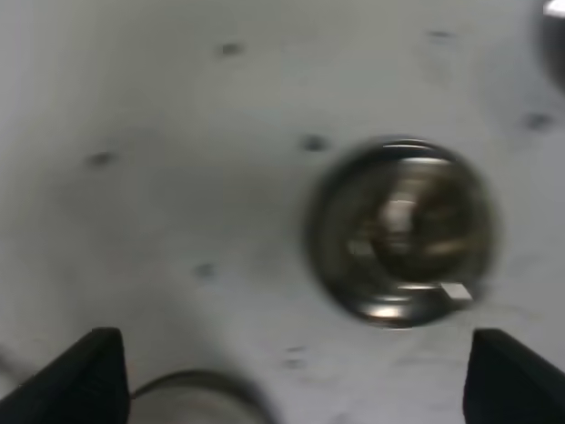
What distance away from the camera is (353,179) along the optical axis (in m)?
0.275

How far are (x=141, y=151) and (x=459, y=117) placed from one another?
161 mm

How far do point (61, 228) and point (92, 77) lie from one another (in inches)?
3.20

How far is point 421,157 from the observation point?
274 mm

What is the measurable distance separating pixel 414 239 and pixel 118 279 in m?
0.145

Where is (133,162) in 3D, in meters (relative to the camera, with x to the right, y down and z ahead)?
(-0.075, -0.025, 0.280)

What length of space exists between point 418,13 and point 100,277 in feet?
0.686

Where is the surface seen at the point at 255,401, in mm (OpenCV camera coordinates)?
(-13, 89, 263)

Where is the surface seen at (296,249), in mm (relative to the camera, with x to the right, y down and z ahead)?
(7, 19, 275)

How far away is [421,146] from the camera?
0.909 ft

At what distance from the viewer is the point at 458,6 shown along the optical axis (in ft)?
0.952

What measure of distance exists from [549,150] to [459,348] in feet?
0.355

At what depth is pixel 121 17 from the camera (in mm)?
294

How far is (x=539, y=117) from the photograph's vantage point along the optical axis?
0.282 meters

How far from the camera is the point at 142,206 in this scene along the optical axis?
0.905 feet

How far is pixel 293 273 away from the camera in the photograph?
27.4 cm

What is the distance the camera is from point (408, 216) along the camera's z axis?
0.889 feet

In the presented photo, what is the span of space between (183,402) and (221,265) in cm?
6.6
